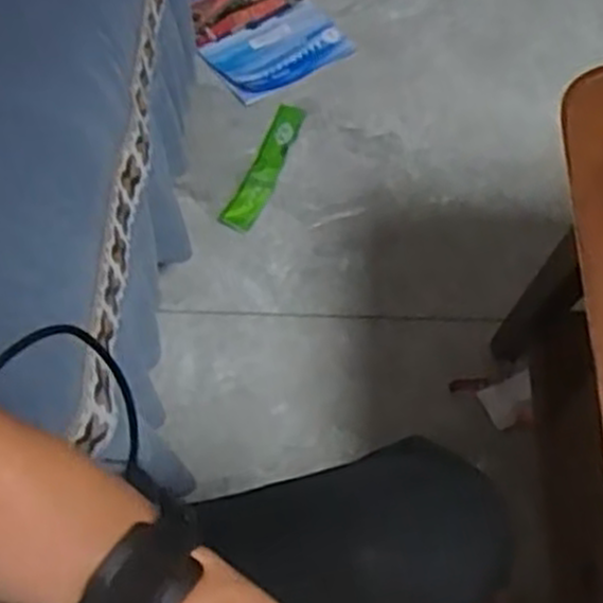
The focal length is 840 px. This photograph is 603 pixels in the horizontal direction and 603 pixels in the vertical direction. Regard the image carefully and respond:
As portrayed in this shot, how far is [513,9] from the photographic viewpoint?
4.365 ft

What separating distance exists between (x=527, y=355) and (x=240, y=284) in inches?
14.34

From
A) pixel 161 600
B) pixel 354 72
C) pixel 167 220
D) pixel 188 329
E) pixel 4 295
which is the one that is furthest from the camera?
pixel 354 72

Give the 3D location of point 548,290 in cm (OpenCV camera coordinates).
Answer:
(23.8, -1.1, 81.2)

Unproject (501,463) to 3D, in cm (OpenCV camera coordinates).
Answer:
(22.9, 18.3, 97.4)

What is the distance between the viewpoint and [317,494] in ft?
1.68

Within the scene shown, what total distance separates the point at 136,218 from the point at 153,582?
1.666 feet

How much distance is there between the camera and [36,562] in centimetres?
36.7

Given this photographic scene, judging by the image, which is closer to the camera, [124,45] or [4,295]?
[4,295]

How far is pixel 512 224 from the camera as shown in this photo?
1.10 meters

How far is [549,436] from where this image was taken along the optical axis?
0.96 meters

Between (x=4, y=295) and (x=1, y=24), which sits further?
(x=1, y=24)

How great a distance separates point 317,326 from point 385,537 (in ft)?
1.97

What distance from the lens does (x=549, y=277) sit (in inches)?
31.94

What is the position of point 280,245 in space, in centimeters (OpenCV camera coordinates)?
(-2.8, -7.5, 111.0)

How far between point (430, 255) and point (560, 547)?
15.17 inches

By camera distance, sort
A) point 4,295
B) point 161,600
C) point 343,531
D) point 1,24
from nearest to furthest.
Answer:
point 161,600, point 343,531, point 4,295, point 1,24

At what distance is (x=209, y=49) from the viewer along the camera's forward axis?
1.26m

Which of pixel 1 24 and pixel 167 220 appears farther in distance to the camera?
pixel 167 220

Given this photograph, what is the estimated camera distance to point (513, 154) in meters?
1.17

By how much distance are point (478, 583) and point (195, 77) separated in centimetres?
92.8

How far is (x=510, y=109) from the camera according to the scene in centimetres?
121.4

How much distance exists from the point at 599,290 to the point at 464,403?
1.498 ft
